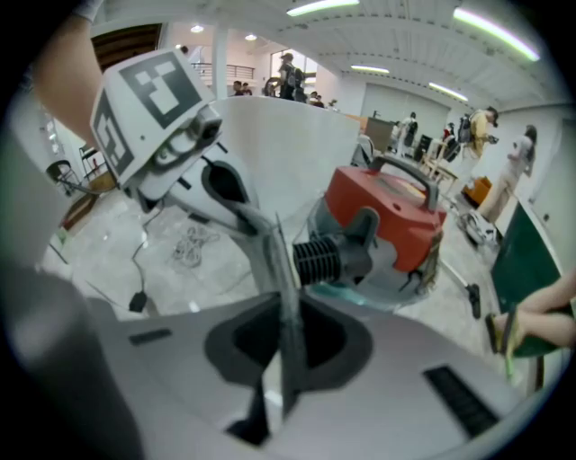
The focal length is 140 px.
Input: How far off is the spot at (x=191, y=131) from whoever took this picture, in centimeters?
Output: About 8.2cm.
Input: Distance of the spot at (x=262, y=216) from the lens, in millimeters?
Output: Close to 136mm.
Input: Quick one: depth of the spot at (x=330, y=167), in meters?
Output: Maybe 0.981m.
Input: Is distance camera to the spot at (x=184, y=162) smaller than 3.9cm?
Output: no
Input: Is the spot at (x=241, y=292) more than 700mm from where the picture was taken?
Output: no
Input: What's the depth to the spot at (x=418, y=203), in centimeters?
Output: The depth is 15.9cm.
